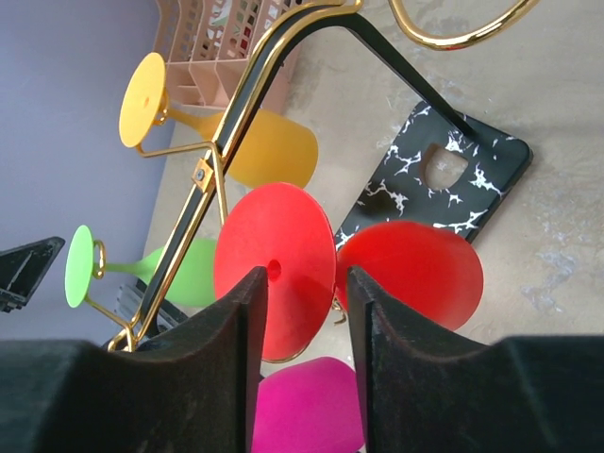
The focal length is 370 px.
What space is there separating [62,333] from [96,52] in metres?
0.591

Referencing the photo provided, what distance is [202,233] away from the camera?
0.703 m

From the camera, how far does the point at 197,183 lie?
225 mm

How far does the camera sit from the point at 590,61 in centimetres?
34.0

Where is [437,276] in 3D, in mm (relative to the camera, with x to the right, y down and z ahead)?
(76, 27, 219)

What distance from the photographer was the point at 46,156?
0.696 m

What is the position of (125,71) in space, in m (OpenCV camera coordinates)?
(-0.377, -0.330, 0.754)

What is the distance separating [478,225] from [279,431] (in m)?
0.266

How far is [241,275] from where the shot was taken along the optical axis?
0.568 ft

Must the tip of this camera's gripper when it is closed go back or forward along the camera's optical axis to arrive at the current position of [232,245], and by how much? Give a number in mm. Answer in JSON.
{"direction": "forward", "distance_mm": 28}

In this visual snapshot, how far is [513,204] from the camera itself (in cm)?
36.8

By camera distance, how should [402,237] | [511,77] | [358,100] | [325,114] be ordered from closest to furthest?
[402,237] → [511,77] → [358,100] → [325,114]

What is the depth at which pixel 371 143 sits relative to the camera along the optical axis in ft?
1.586

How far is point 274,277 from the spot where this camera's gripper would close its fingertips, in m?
0.019

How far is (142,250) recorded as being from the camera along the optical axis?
0.879 meters

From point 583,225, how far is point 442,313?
0.204 meters

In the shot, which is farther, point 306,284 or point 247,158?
point 247,158

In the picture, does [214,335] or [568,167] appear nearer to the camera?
[214,335]

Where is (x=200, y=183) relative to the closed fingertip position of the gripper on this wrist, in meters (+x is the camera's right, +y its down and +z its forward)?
(-0.064, -0.045, 0.073)

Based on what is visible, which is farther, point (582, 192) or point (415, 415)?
point (582, 192)

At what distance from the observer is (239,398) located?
0.088 metres

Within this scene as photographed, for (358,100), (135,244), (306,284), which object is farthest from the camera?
(135,244)

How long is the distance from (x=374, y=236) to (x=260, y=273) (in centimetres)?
10.9

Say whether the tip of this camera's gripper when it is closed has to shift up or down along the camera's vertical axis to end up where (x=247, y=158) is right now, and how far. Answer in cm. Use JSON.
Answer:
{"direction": "up", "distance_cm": 8.3}

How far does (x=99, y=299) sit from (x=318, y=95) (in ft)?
2.229

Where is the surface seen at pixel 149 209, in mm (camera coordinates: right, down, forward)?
(-372, -53, 866)

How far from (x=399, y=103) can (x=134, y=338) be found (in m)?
0.392
